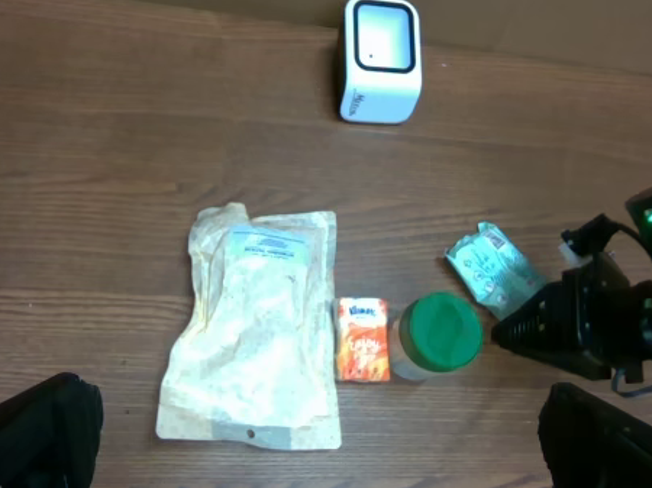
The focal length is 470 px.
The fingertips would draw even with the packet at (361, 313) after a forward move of 29 centimeters.
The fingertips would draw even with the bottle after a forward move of 25 centimeters.
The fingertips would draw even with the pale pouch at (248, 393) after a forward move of 23 centimeters.
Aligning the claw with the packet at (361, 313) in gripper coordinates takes 4 centimeters to the right and 19 centimeters down.
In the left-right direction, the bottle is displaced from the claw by 10 centimeters to the right.
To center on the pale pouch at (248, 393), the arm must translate left.
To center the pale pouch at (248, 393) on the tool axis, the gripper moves 6 centimeters to the left and 23 centimeters down.
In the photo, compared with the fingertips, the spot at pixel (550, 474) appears lower.
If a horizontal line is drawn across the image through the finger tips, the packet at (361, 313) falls above it.
